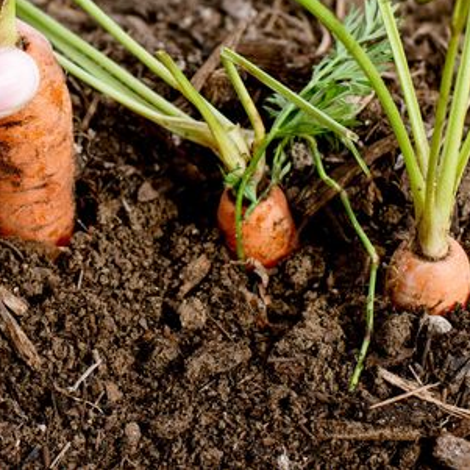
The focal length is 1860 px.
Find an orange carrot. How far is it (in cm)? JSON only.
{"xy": [32, 160], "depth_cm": 59.4}
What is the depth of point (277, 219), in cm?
59.8
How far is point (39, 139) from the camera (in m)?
0.593
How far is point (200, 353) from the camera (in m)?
0.580
